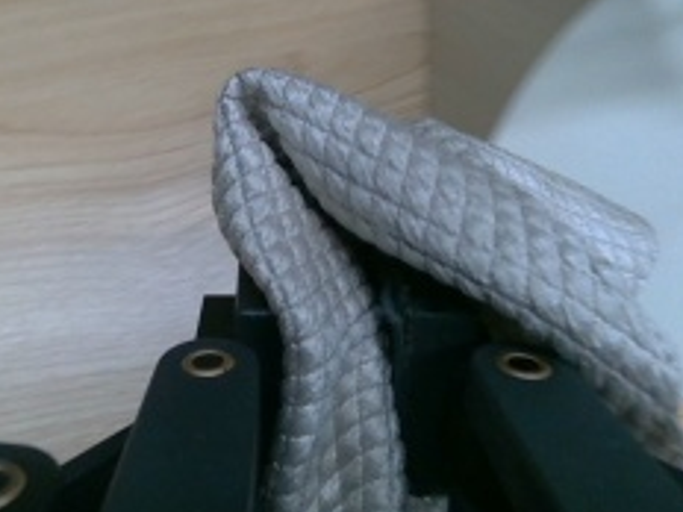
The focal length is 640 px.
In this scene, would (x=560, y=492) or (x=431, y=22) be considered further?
(x=431, y=22)

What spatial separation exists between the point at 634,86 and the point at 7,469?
7.66 inches

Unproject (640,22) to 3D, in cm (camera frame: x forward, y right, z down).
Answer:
(20.9, 9.3, -7.4)

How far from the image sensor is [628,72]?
199mm

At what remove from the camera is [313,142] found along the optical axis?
0.283ft

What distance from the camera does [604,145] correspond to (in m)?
0.186

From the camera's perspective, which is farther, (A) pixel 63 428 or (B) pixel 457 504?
(A) pixel 63 428

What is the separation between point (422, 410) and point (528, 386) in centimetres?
1.5

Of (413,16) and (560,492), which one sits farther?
(413,16)

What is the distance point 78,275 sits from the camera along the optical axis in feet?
0.474

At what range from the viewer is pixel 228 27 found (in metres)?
0.182

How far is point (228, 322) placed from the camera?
0.089 meters

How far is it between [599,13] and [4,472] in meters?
0.211

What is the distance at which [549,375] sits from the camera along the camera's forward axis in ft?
0.246

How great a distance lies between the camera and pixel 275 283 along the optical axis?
83 mm

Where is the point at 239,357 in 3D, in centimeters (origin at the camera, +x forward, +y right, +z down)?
(7.5, -1.2, 1.2)

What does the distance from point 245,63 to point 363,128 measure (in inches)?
4.06

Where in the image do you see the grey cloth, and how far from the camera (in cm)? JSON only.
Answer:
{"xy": [407, 228], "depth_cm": 8.4}
